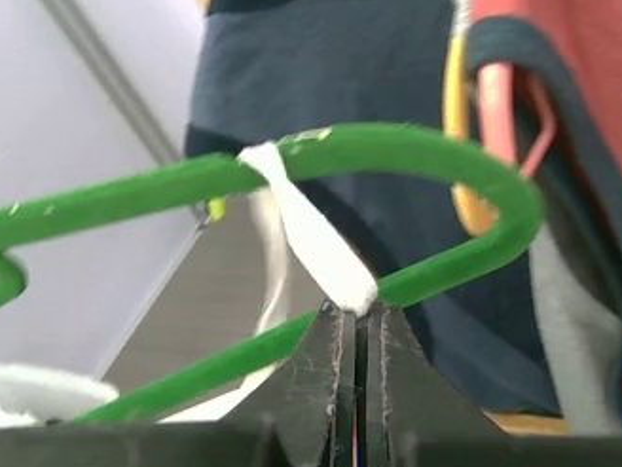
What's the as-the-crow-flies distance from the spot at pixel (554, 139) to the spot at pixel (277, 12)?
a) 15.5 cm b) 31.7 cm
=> a)
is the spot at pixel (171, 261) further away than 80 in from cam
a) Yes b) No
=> b)
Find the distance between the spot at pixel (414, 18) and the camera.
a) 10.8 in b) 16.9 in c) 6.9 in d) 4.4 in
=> b)
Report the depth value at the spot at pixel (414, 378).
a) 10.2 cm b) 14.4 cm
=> a)
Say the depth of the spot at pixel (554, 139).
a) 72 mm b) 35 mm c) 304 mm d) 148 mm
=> c)
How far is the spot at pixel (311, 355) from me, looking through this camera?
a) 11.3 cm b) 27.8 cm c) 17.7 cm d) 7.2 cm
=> a)
